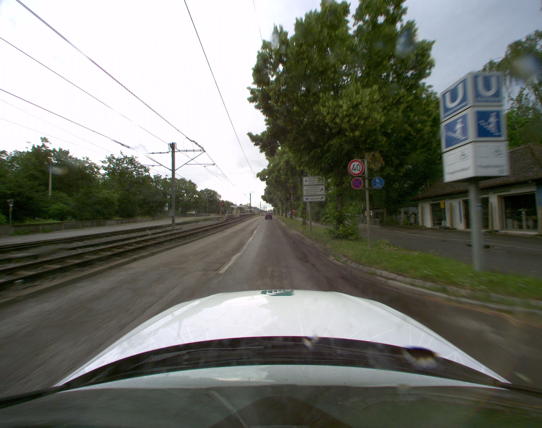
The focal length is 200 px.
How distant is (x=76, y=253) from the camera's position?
8.22 m

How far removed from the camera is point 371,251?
6.22 meters

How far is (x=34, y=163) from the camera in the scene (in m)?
38.6

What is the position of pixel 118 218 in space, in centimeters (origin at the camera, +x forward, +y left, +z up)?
(3508, 2713, -94)

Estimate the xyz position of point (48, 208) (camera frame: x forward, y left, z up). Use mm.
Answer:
(25713, 28725, 509)

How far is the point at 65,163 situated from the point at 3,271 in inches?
2049

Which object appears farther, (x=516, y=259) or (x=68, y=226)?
(x=68, y=226)

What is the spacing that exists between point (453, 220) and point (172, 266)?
68.4 feet

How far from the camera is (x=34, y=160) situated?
3857cm

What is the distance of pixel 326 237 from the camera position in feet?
33.6

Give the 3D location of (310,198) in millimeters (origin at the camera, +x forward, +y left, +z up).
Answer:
(15703, -2775, 1086)

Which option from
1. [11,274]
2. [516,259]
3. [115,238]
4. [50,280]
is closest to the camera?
[50,280]

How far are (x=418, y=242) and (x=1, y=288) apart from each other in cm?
1323

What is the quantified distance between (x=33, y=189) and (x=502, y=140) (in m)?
39.9

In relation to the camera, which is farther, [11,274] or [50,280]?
[11,274]

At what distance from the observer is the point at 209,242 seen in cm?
1107

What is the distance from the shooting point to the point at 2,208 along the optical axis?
2188 centimetres

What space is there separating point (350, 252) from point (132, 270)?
6.45m

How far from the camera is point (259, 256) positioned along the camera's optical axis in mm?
7747

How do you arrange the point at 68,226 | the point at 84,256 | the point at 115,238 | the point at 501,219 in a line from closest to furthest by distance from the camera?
the point at 84,256 < the point at 115,238 < the point at 501,219 < the point at 68,226

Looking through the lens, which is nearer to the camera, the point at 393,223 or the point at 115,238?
the point at 115,238

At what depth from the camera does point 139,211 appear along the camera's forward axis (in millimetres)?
49463

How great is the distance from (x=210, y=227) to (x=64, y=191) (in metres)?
38.5
